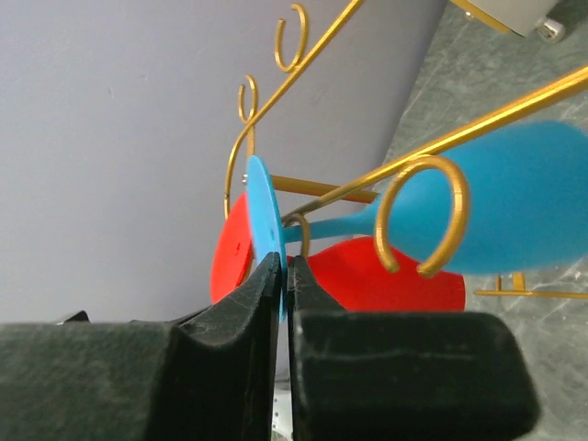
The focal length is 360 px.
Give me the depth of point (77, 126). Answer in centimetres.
The camera is 50.3 cm from point (77, 126).
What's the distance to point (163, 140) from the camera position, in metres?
Looks like 0.551 m.
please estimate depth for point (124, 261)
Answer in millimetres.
Approximately 611 mm.
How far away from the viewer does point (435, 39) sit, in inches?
Point (435, 39) sits about 22.8 in away.
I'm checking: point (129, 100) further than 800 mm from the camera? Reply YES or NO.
NO
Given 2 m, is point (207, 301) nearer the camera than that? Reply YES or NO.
YES
